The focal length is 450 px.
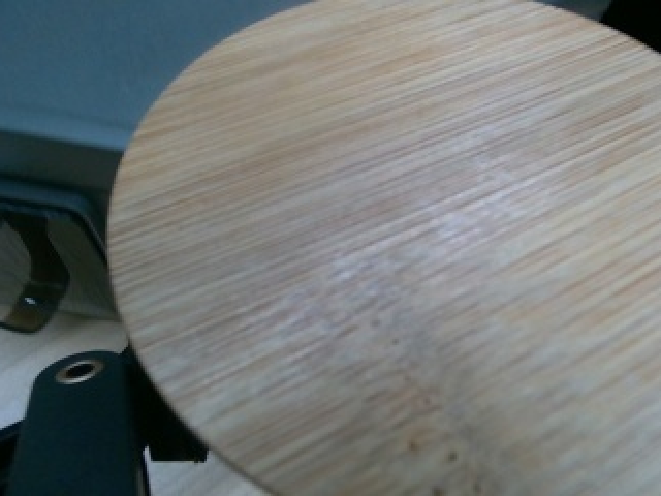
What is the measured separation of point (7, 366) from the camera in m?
0.241

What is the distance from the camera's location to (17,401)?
23.2 cm

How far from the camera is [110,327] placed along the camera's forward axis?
0.826ft

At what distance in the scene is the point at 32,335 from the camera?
250 millimetres
